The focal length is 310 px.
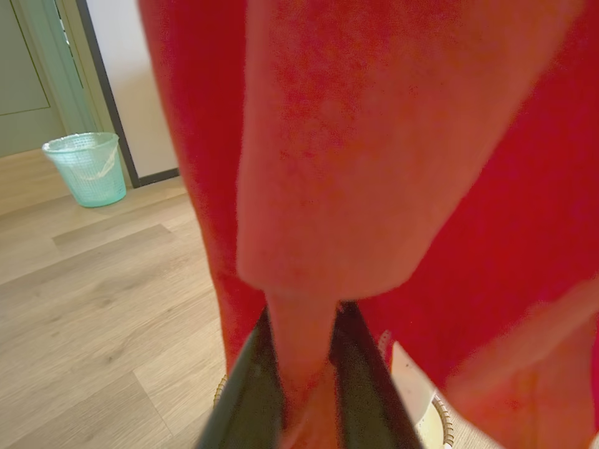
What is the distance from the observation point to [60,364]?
2.054 ft

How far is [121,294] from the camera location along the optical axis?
81.0cm

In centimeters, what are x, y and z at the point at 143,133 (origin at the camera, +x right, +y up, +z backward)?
(-68.2, 39.8, -136.6)

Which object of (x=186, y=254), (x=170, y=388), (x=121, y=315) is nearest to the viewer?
(x=170, y=388)

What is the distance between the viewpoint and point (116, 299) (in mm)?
794

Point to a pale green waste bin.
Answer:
(88, 168)

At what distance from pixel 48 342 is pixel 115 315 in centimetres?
13.6

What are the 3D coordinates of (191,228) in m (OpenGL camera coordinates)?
(-0.372, -0.014, -1.076)

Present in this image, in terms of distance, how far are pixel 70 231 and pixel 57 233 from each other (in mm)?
39

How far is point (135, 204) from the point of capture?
49.70 inches

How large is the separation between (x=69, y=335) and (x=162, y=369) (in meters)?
0.267

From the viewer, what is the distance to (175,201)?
49.78 inches

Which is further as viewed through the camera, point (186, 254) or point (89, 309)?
point (186, 254)

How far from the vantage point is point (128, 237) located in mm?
1061

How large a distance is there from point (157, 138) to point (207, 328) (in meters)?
1.035

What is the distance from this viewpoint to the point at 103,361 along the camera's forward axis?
64.2cm

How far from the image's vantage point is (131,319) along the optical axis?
73.7 cm
